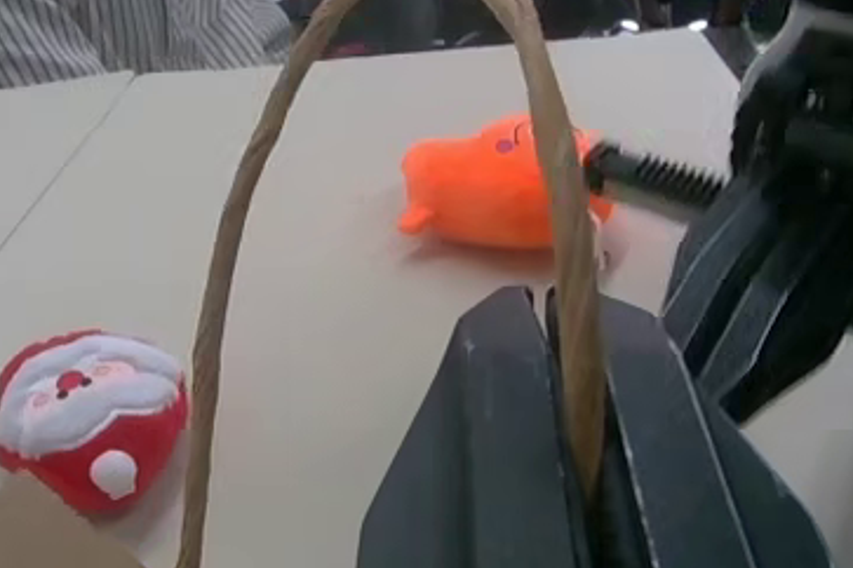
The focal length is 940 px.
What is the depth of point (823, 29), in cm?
19.4
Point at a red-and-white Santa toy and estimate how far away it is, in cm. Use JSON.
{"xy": [92, 404], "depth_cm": 32.5}
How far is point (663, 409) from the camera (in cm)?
6.9
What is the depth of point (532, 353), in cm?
7.4
